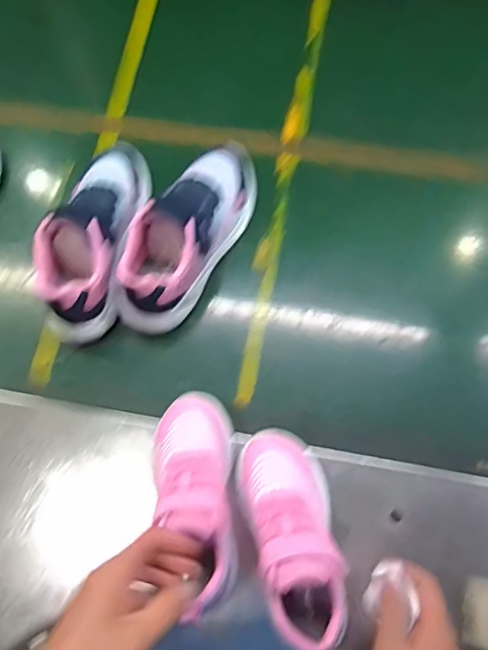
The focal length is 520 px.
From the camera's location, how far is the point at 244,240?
0.644 metres

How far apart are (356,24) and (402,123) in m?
0.137

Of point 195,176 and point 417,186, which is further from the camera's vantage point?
point 417,186

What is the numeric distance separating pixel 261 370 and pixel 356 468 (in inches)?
5.92

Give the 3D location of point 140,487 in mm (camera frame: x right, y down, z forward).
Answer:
(-110, 174, 548)

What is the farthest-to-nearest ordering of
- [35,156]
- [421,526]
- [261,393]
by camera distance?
[35,156] > [261,393] > [421,526]

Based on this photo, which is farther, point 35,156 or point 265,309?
point 35,156

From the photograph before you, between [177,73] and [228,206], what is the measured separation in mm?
260

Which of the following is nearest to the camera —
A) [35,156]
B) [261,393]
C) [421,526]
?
[421,526]

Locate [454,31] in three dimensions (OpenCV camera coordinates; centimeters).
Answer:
(26.7, -37.3, 65.6)

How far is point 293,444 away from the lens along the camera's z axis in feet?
1.683

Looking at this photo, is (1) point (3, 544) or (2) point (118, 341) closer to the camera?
(1) point (3, 544)

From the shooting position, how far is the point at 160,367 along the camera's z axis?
0.605 metres

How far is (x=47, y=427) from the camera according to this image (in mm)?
560

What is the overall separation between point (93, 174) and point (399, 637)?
564 millimetres

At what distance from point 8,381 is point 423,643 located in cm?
48.4

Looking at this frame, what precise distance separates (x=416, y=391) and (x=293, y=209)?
302 millimetres

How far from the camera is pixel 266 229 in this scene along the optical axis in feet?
2.127

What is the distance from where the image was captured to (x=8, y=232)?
0.687m

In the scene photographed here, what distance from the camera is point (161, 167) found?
25.40 inches

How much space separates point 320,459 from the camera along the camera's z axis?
529mm

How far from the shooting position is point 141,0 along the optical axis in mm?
760

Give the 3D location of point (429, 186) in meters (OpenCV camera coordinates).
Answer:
(0.255, -0.190, 0.710)
